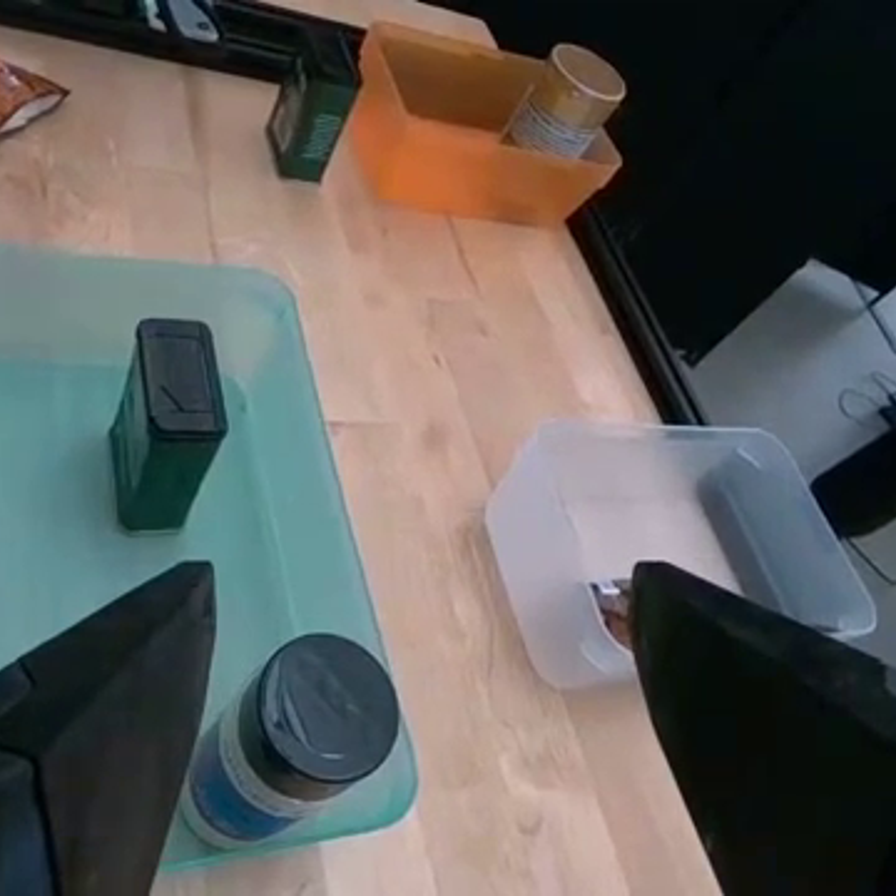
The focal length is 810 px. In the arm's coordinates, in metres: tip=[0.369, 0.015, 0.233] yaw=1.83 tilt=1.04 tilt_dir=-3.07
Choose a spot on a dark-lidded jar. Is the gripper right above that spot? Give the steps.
Dark-lidded jar: pixel (302, 735)
Spot straight below the gripper: (170, 882)
Error right in the picture ≈ 0.018 m
Error up in the picture ≈ 0.021 m
Picture right, in the arm's axes = (cos(yaw), sin(yaw)) = (cos(1.83), sin(1.83)) = (-0.256, 0.967)
Picture up, in the arm's axes = (-sin(yaw), cos(yaw)) = (-0.967, -0.256)
Move = error right × picture right + error up × picture up = 0.018 × (-0.256, 0.967) + 0.021 × (-0.967, -0.256) = (-0.025, 0.012) m
Goal = tip + move = (0.369, 0.015) + (-0.025, 0.012) = (0.344, 0.027) m
Distance to move = √((-0.025)² + 0.012²) = 0.028 m
Lined up (within 0.02 m)? 0.028 ≥ 0.02, so no
